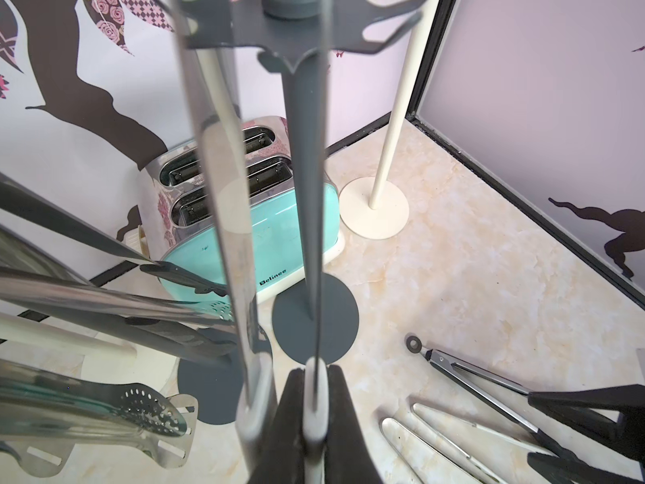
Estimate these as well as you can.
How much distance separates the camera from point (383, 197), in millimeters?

547

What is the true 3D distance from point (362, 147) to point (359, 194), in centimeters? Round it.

13

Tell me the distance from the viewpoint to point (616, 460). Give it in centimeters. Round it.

38

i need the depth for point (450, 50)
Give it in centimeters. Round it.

58

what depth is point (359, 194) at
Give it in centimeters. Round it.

55

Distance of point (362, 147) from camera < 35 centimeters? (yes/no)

no

